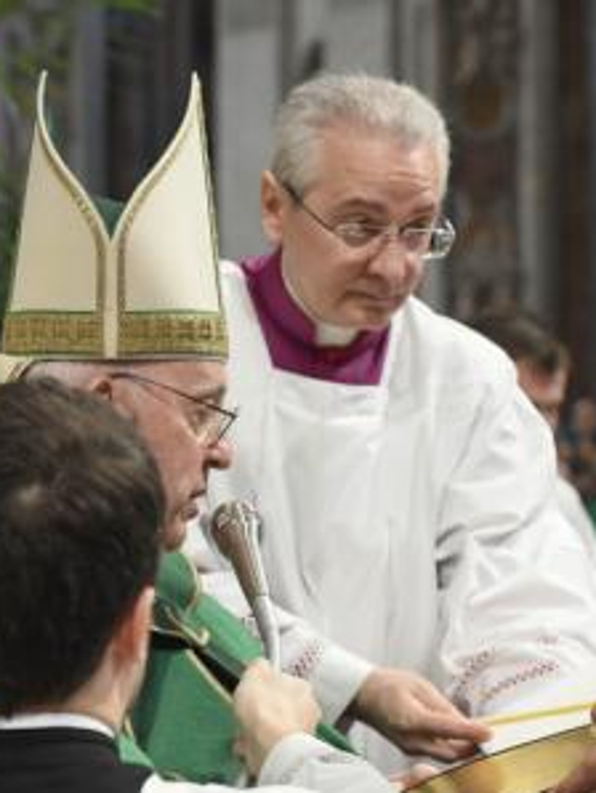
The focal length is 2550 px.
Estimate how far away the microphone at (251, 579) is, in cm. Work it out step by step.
Edges: (237, 500), (268, 660)
Actual size across the line of sight: about 19.2 cm
Size in pixels = sqrt((268 - 237)^2 + (660 - 500)^2) = 163 px
Distance = focal length * actual size / size in pixels = 2550 * 19.2 / 163 = 300.4 cm
